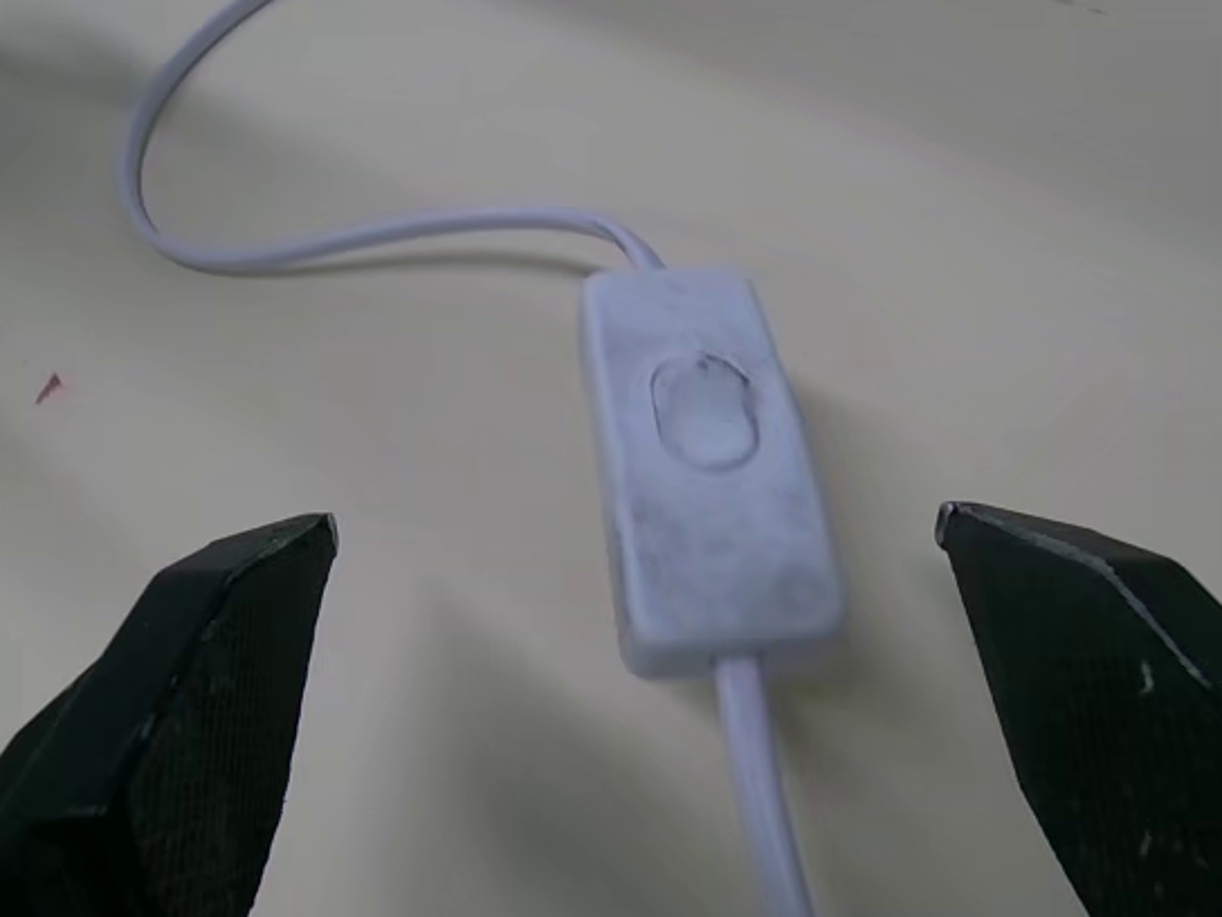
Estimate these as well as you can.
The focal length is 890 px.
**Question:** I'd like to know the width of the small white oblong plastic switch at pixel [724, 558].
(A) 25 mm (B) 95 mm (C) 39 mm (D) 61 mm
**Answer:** (A) 25 mm

